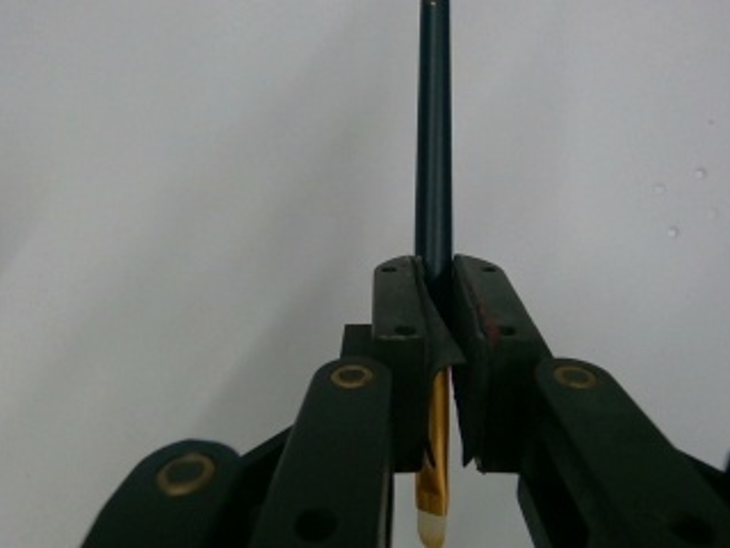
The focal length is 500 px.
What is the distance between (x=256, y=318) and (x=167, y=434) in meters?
0.05

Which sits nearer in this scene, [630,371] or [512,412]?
[512,412]

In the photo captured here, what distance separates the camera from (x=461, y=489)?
0.526 feet

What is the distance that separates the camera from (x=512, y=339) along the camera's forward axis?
0.07 metres

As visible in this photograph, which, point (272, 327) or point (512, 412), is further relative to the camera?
point (272, 327)

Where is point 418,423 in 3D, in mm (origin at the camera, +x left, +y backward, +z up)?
(-8, -73, -22)

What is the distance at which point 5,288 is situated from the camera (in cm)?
17.7

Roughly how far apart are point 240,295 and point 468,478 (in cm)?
9.7

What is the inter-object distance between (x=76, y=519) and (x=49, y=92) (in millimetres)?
149

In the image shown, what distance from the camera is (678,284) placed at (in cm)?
16.3

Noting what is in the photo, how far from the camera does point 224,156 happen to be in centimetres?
17.7

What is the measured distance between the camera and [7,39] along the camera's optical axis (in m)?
0.19

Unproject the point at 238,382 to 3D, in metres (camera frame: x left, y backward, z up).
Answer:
(0.042, -0.169, -0.036)

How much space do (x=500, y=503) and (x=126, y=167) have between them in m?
0.17

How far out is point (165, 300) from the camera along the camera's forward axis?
0.568 feet

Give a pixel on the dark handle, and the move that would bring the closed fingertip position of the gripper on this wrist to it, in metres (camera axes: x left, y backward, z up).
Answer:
[432, 126], offset (0.002, 0.022, 0.035)

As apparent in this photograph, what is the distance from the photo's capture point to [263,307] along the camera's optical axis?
17.0 centimetres
